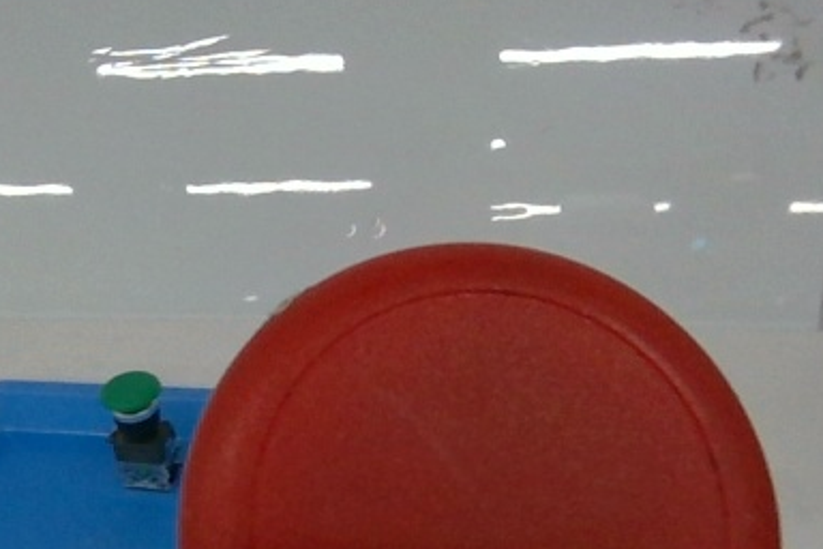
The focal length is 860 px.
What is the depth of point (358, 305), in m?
0.064
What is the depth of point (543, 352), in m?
0.063
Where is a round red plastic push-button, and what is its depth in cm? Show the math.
Location: (479, 539)
Opposite edges: (178, 546), (781, 546)
Size in pixels = 781 - 178 = 603 px
Real size ≈ 4.4 cm
Distance from the camera = focal length × real size / size in pixels = 860 × 4.4 / 603 = 6.3 cm
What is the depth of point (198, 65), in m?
0.694
